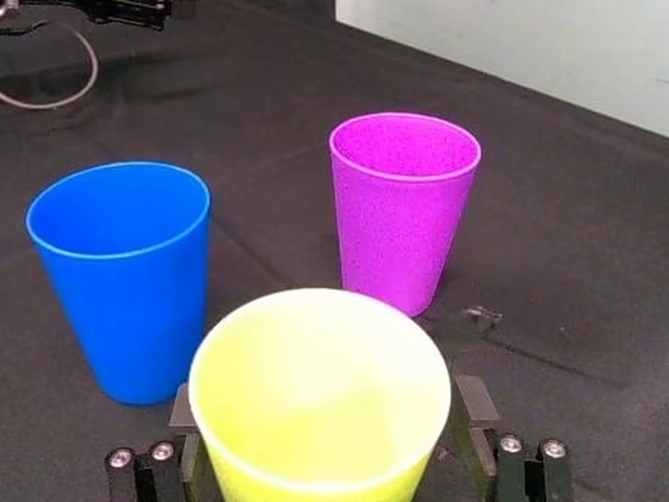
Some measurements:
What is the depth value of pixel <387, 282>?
Pixel <387, 282> is at a depth of 26.8 cm.
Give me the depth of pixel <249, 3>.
The image puts pixel <249, 3> at a depth of 75.0 cm.
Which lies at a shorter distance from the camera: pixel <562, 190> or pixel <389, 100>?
Comparing how far pixel <562, 190> and pixel <389, 100> are from the camera, the nearer is pixel <562, 190>.
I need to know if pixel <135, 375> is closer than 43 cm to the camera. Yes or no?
Yes
